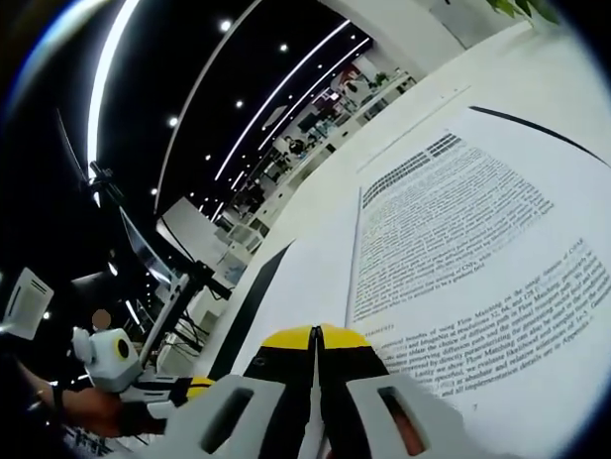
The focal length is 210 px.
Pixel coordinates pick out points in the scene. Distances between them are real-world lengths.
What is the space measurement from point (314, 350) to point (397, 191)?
0.157 m

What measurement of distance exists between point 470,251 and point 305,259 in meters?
0.206

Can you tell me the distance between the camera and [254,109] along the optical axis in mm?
4408

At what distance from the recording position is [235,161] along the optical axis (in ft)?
18.075

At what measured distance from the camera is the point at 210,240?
13.957 feet

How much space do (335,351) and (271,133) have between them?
6.277 metres

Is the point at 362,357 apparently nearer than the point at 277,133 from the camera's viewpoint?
Yes

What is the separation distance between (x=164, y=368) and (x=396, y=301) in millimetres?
1718

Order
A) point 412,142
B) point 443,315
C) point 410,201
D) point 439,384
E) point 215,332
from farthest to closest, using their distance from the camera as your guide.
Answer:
point 215,332 → point 412,142 → point 410,201 → point 443,315 → point 439,384

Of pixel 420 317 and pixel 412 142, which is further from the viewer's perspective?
pixel 412 142

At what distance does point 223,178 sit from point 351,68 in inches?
210.20

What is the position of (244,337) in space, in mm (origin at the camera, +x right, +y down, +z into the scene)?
(-87, 150, 257)

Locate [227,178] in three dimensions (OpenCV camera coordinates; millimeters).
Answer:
(-2202, -1430, 5496)

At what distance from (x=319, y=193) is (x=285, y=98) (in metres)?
6.249

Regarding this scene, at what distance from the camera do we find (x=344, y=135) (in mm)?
2099

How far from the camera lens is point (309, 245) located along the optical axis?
0.958ft

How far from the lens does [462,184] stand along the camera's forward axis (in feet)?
0.366

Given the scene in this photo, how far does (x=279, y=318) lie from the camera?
20.3cm

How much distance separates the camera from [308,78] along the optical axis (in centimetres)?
519.2

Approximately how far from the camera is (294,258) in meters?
0.311

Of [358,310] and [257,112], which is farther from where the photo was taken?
[257,112]

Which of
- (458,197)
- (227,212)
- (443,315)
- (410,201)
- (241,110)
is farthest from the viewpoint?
(227,212)

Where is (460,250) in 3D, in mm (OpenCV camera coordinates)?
(79, 10, 85)
